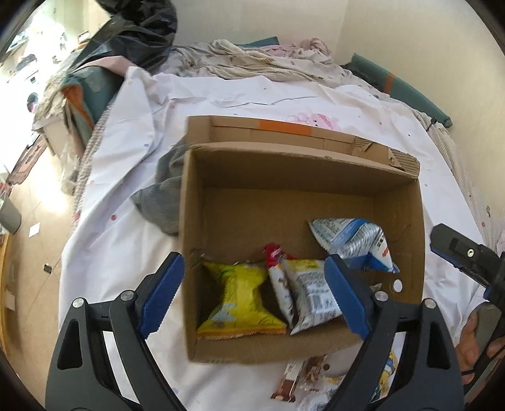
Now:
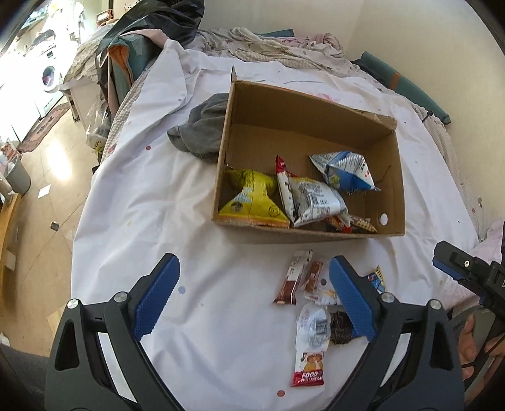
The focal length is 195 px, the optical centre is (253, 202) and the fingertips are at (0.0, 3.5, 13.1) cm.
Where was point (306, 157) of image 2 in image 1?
[305, 224]
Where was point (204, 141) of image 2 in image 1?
[172, 215]
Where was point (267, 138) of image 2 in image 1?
[252, 205]
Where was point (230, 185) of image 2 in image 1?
[210, 278]
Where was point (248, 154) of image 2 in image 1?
[228, 232]
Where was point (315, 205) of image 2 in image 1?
[317, 311]
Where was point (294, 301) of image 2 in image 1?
[292, 399]
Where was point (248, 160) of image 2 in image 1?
[229, 241]
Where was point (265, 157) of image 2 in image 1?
[252, 234]
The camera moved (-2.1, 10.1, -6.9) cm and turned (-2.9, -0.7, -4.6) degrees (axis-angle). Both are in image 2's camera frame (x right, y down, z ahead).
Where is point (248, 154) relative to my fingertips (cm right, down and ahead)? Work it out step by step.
Same point in image 1: (228, 232)
Lens distortion: small
With the camera's turn undone = (228, 232) rotated by (2.9, 0.7, 4.6) degrees = (229, 220)
Parallax in y = 220 − 154 = 66 px
Pixels from centre = 220 − 202 = 18 px
Depth = (focal length × move down − pixels from centre × move ahead) ÷ parallax = (195 × 10.1 − 18 × (-6.9)) ÷ 66 = (1969.5 − (-124.2)) ÷ 66 = 2093.7 ÷ 66 = 31.7 cm
Right of the camera ≈ -0.9 cm
Down from the camera ≈ -8.0 cm
From the fingertips = (right, down, depth) − fingertips = (-0.9, -8.0, 31.7) − (0.0, 3.5, 13.1) = (-0.9, -11.5, 18.6) cm
Between the fingers? no
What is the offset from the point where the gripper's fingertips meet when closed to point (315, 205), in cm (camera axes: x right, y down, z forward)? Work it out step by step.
Same point in image 1: (317, 311)
Lens distortion: too large to triangulate
Depth ≈ 23.9 cm
Right of the camera ≈ 7.8 cm
Down from the camera ≈ 0.3 cm
From the fingertips = (right, down, depth) − fingertips = (7.8, 0.3, 23.9) − (0.0, 3.5, 13.1) = (7.8, -3.2, 10.8) cm
Between the fingers? no
